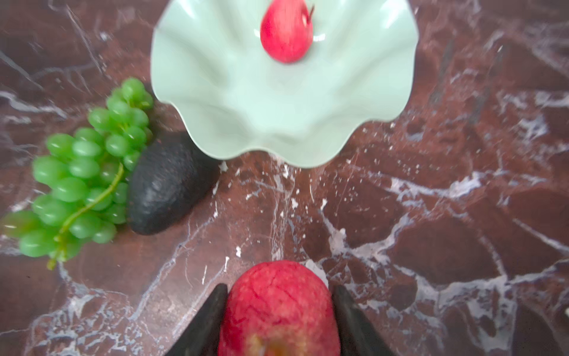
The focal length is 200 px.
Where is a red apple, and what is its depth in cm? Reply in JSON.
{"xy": [276, 314], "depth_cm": 7.1}
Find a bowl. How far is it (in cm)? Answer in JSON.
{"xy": [276, 107], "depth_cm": 22.1}
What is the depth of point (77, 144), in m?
0.169
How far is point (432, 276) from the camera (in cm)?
17.3
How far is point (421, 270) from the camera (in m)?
0.175
